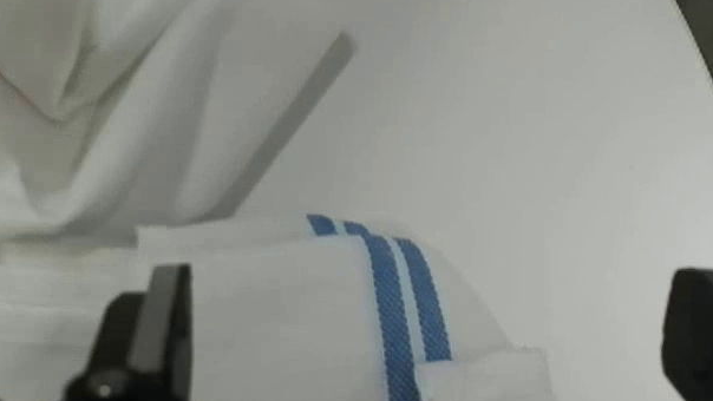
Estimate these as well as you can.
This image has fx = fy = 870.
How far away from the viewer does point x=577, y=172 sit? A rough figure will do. 14 inches
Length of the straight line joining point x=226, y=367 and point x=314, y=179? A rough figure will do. 4 inches
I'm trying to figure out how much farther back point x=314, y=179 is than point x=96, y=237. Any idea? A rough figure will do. 2 inches
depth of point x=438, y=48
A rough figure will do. 14 inches
